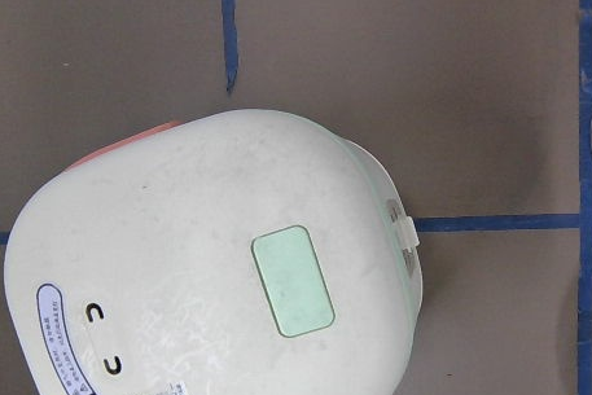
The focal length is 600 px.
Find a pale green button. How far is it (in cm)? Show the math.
Position in the image: (283, 254)
Opposite edges: (276, 232), (309, 330)
Apparent size = √((309 - 276)² + (330 - 232)²) = 103 px
Real size ≈ 4.4 cm
Depth = focal length × real size / apparent size = 600 × 4.4 / 103 = 25.6 cm
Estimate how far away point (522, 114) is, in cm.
40.1
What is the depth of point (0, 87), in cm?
47.1
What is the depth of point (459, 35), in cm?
40.2
